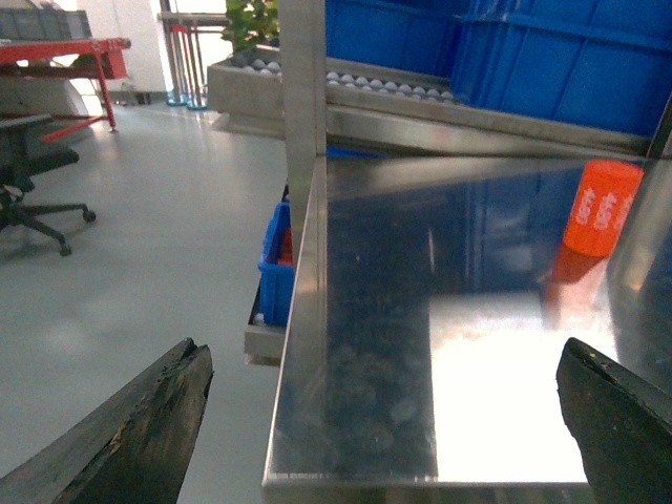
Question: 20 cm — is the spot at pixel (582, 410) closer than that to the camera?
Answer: Yes.

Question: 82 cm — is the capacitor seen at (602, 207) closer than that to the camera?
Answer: Yes.

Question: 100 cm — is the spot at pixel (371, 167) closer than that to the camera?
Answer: Yes.

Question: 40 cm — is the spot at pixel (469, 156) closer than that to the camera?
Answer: No.

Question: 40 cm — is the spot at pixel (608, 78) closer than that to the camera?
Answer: No.

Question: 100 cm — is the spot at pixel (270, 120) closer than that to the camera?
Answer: Yes.

